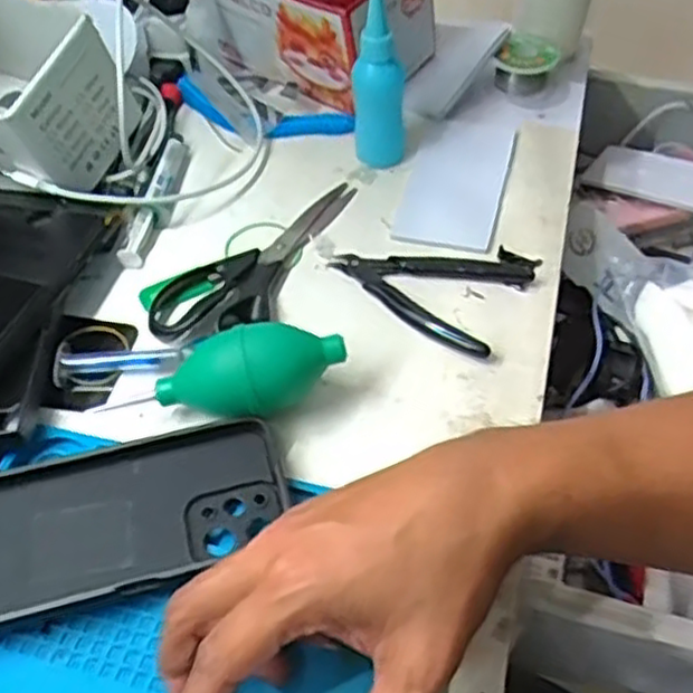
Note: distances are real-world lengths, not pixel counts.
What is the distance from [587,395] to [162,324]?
0.276 meters

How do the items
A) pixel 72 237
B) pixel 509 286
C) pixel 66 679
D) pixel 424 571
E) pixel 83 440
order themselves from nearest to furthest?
pixel 424 571 < pixel 66 679 < pixel 83 440 < pixel 509 286 < pixel 72 237

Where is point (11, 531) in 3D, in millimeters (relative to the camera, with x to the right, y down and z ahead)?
(-167, 92, 400)

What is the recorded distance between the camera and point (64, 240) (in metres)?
0.563

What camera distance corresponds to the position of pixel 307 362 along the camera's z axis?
0.428m

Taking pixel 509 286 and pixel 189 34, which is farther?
pixel 189 34

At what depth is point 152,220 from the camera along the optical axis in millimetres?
547

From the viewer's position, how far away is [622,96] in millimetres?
686

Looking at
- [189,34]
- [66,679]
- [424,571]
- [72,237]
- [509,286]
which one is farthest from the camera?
[189,34]

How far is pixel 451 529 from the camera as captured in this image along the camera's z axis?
0.307 m

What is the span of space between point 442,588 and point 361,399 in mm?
167

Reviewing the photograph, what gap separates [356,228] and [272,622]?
0.304 metres

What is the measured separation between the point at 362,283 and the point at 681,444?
22.6 cm

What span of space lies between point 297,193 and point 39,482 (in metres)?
0.267

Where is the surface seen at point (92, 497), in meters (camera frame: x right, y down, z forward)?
(-0.131, 0.078, 0.413)

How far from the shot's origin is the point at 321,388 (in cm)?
46.5

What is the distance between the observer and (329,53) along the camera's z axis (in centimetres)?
59.3

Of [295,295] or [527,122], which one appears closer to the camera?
[295,295]

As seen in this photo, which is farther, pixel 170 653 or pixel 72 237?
pixel 72 237

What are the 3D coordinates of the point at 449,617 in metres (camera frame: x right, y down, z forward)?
(0.039, 0.102, 0.304)

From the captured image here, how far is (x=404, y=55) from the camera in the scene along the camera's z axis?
0.649 m

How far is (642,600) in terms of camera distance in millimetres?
477

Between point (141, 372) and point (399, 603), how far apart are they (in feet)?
0.776
